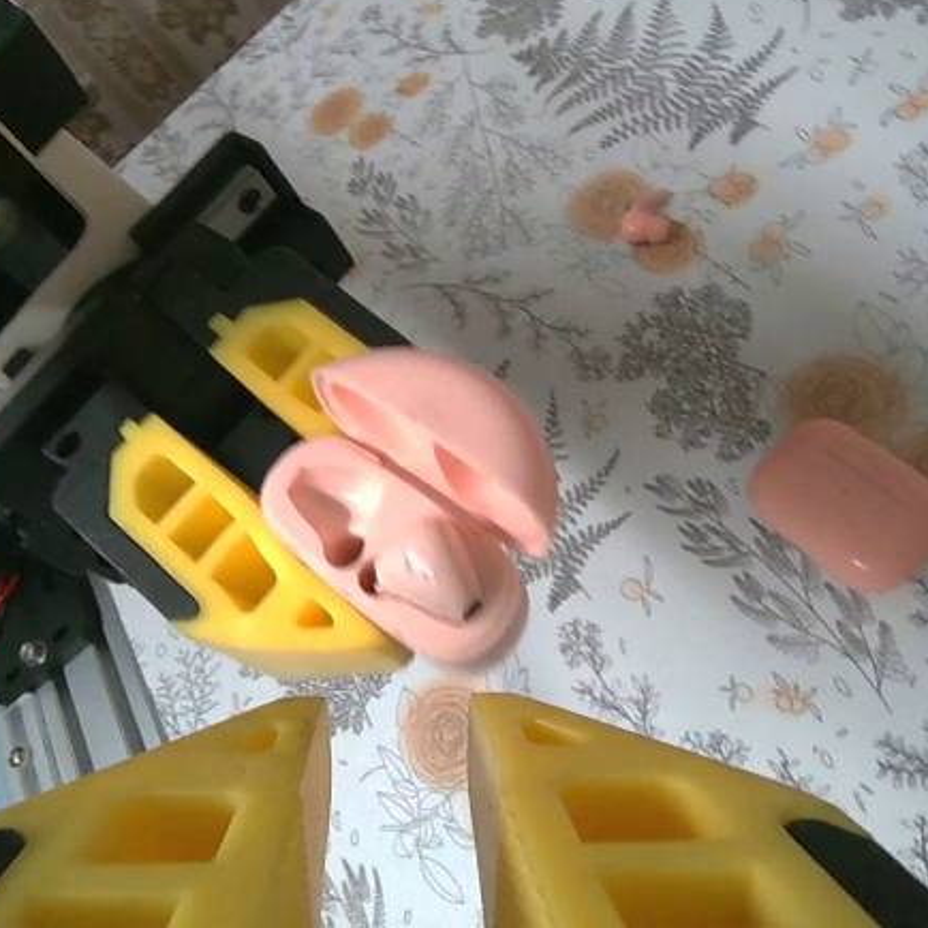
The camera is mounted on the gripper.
jaw tips to the pink case at <405, 512> forward along the gripper's pointing direction: 0.04 m
jaw tips to the small pink rounded block at <869, 520> forward along the gripper's pointing direction: 0.16 m
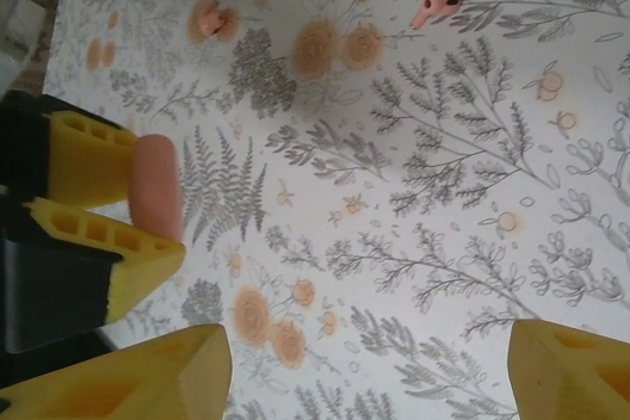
jaw tips to the tiny coral-pink plastic earbud at <440, 1> forward along the gripper's pointing direction: 0.19 m
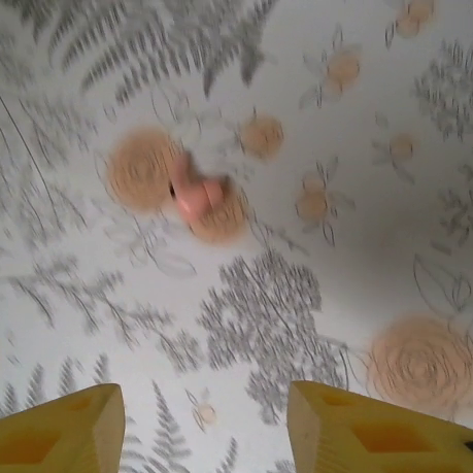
jaw tips to the tiny coral-pink plastic earbud forward along the gripper's pointing direction: 0.10 m
